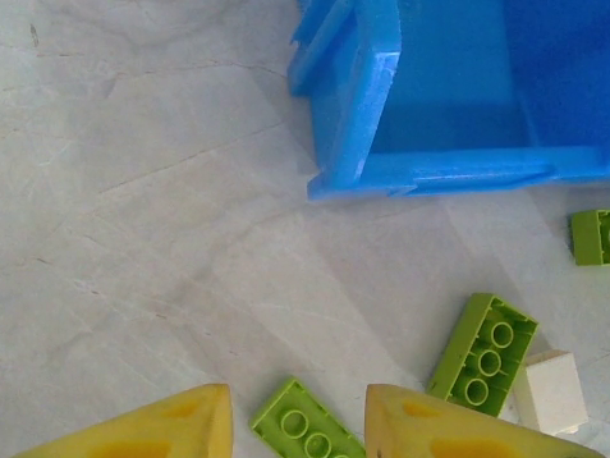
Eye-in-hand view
Input: distance from camera to the lime green brick @ (311, 444)?
A) 3.1 inches B) 9.4 inches C) 5.4 inches
Output: B) 9.4 inches
Input: Find the depth of the spot at (64, 395).
A) 15.9 inches B) 8.8 inches
Output: B) 8.8 inches
Input: Could you tell me how far apart the spot at (333, 424) and the lime green brick @ (311, 444) really are?
Output: 0.6 inches
